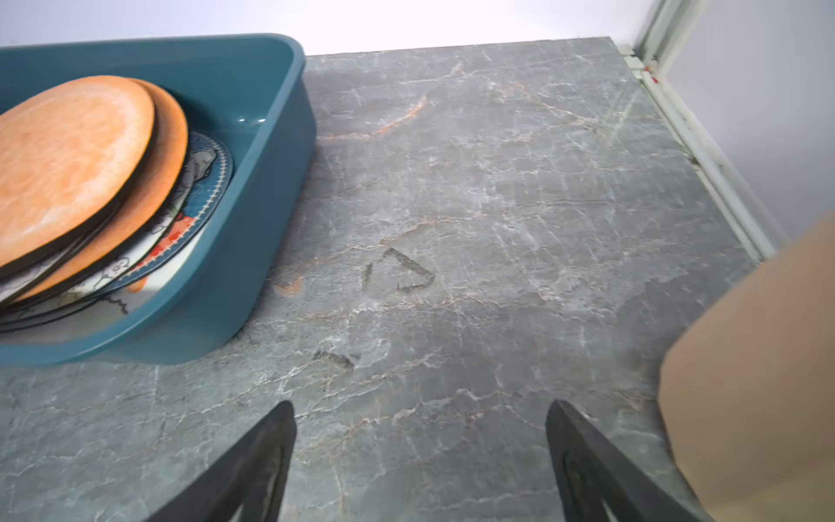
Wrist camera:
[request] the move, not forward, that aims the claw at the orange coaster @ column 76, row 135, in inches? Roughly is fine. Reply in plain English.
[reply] Move 10 inches to the left and 3 inches up.
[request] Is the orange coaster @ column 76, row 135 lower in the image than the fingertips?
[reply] No.
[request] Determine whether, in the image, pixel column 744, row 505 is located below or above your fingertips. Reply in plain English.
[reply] In the image, pixel column 744, row 505 is below the fingertips.
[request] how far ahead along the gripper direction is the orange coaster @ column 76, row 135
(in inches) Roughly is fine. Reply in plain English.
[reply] 7 inches from the fingertips.
